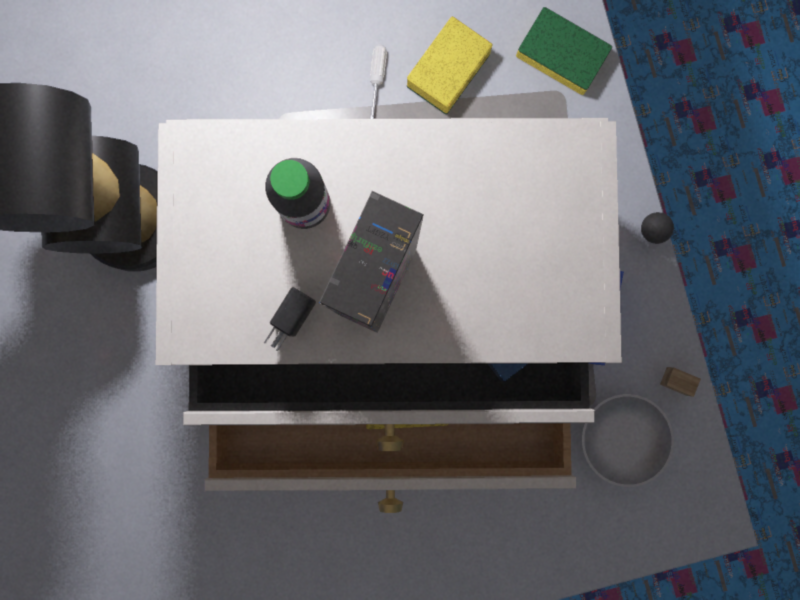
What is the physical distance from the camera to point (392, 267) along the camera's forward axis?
0.560 m

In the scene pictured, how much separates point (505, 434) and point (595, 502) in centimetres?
19.0

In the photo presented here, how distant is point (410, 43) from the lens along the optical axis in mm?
1051

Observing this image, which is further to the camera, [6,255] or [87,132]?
[6,255]

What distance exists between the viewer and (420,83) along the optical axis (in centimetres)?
101.0

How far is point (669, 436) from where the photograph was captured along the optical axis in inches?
39.33

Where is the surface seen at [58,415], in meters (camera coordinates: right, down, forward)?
(-0.430, 0.145, 1.018)

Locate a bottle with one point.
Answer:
[298,193]

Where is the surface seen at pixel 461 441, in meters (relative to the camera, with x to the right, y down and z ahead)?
(0.070, 0.160, 0.916)

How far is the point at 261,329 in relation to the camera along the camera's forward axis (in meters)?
0.753

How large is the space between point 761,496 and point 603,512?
84.0 cm

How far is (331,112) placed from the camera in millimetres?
1044

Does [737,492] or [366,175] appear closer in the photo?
[366,175]

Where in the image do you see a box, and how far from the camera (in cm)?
[373, 262], 56.0 cm

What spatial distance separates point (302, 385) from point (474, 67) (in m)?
0.461

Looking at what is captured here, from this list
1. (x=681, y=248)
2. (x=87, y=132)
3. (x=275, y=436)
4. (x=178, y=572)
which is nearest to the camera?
(x=87, y=132)

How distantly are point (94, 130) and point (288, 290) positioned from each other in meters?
0.457

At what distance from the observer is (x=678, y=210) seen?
5.627 feet

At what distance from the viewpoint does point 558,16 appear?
1027 millimetres
